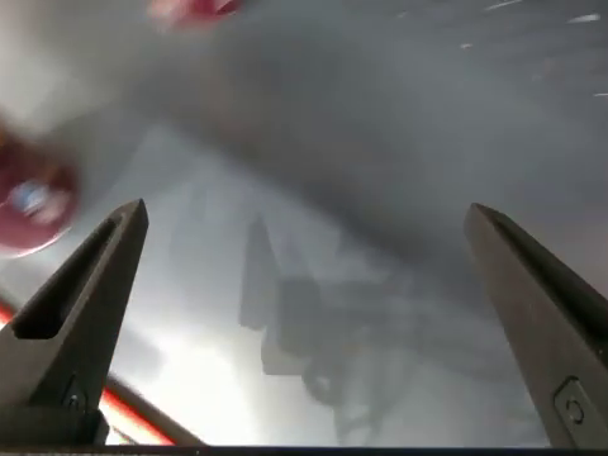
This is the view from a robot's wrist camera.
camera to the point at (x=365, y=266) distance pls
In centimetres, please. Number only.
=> 26.0
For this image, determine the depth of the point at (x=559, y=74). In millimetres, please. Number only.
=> 315
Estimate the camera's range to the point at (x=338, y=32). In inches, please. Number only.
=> 12.7
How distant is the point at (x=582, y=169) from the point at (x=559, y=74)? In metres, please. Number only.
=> 0.078
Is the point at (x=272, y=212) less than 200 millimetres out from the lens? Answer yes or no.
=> No.
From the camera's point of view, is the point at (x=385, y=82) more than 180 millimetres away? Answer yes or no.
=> Yes.
